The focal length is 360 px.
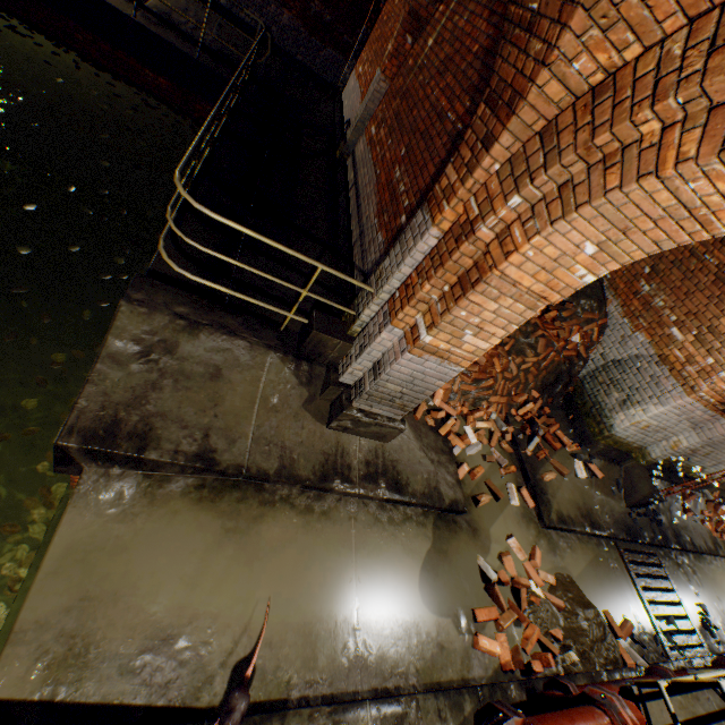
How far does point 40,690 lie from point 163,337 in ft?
8.55

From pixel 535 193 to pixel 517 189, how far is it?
0.12m

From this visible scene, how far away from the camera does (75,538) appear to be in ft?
9.20

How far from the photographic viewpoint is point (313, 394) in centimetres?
416

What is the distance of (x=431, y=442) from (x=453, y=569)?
1532 millimetres

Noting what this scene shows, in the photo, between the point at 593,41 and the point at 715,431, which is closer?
the point at 593,41

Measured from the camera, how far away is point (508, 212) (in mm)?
2594

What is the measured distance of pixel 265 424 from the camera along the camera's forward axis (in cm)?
377

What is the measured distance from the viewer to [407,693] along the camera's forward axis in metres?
3.09

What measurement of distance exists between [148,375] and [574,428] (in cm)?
706

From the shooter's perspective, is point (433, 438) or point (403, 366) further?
point (433, 438)

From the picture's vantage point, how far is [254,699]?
2629 mm

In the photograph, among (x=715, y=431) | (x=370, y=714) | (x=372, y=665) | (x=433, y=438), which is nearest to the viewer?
(x=370, y=714)

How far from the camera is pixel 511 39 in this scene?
2.55 meters

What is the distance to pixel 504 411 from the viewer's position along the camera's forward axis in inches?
263

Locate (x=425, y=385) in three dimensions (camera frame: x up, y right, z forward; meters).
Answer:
(-0.24, 0.66, 3.80)

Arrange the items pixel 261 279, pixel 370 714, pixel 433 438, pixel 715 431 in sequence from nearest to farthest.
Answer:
1. pixel 370 714
2. pixel 261 279
3. pixel 433 438
4. pixel 715 431

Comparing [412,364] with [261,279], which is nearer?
[412,364]

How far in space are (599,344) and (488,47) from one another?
553cm

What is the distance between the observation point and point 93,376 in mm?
3117

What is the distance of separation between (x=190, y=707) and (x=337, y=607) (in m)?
1.26

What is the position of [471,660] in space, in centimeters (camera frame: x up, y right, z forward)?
(-304, 111, 370)

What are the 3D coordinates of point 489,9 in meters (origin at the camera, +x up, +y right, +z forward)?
(3.87, 1.40, 3.97)
